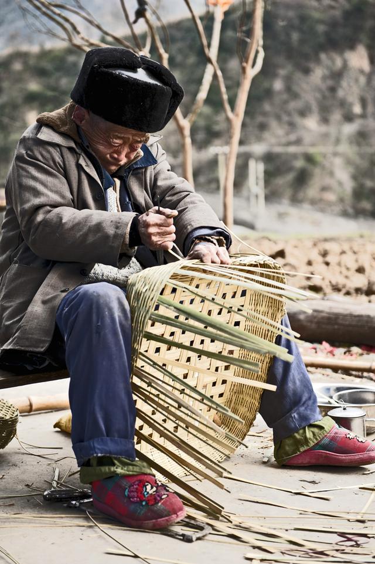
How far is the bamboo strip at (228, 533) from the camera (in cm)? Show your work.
Endpoints: (187, 512), (277, 552)
Physical size ≈ 27.9 cm
Size in pixels = √((277 - 187)² + (552 - 512)²) = 98 px
Focal length ≈ 730 px
Distance from the camera = focal length · physical size / size in pixels = 730 · 27.9 / 98 = 207.8 cm
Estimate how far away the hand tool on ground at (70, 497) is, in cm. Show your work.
Endpoints: (42, 496), (91, 499)
Physical size ≈ 16.0 cm
Size in pixels = √((91 - 42)² + (499 - 496)²) = 49 px
Distance from the camera = focal length · physical size / size in pixels = 730 · 16.0 / 49 = 238.4 cm
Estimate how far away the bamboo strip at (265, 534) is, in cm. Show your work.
Endpoints: (224, 525), (316, 546)
Physical size ≈ 26.5 cm
Size in pixels = √((316 - 224)² + (546 - 525)²) = 94 px
Distance from the camera = focal length · physical size / size in pixels = 730 · 26.5 / 94 = 205.8 cm
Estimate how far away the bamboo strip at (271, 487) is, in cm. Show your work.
Endpoints: (223, 476), (331, 499)
Physical size ≈ 37.1 cm
Size in pixels = √((331 - 223)² + (499 - 476)²) = 110 px
Distance from the camera = focal length · physical size / size in pixels = 730 · 37.1 / 110 = 246.2 cm
